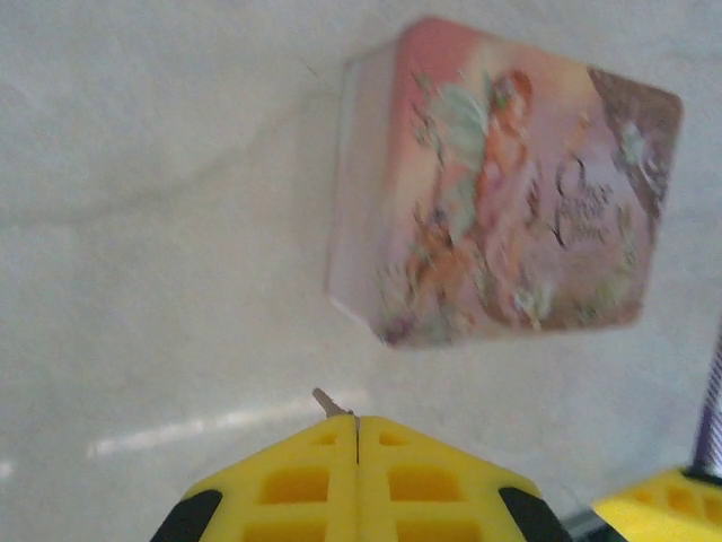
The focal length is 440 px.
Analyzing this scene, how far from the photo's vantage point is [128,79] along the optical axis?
0.24 metres

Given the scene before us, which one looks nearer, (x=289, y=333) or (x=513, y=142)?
(x=513, y=142)

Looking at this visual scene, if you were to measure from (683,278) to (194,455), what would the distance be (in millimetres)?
568

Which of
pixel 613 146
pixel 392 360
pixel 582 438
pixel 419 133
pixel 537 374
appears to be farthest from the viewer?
pixel 582 438

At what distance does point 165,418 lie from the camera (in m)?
0.29

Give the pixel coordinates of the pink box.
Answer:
[502,215]

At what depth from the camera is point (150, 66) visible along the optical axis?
0.813 feet

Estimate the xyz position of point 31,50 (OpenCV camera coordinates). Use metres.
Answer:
(-0.165, -0.113, 0.224)

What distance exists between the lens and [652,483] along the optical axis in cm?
18.7

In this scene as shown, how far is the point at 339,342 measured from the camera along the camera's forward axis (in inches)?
13.30

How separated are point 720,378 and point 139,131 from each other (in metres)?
0.82

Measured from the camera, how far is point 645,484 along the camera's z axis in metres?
0.19

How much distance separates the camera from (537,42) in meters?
0.36

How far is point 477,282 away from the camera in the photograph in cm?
27.2

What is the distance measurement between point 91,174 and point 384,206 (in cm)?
16.4

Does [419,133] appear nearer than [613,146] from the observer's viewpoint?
Yes

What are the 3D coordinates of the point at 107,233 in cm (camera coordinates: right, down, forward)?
(-14.3, -2.3, 25.5)

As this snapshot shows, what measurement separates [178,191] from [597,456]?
1.786 feet
